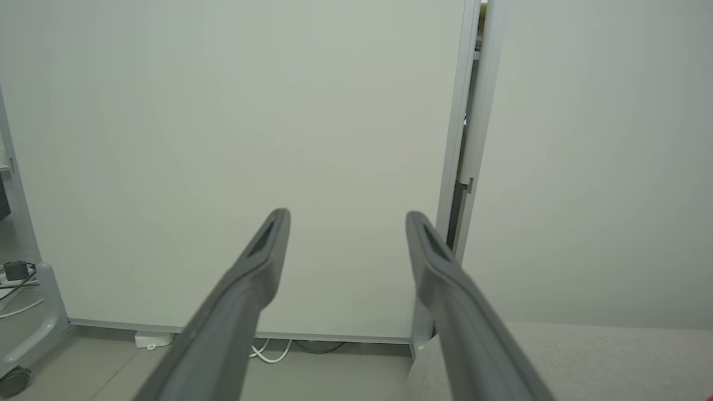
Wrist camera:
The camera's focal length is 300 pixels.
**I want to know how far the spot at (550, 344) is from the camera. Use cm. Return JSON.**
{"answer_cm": 37.3}

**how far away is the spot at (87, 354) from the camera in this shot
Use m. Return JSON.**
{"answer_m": 0.723}

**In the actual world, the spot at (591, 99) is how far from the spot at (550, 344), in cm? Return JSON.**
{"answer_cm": 48.5}

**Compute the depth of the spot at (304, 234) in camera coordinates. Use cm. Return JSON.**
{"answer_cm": 66.7}

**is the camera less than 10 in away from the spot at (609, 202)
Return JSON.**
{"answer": false}

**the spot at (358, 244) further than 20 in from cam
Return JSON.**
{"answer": true}

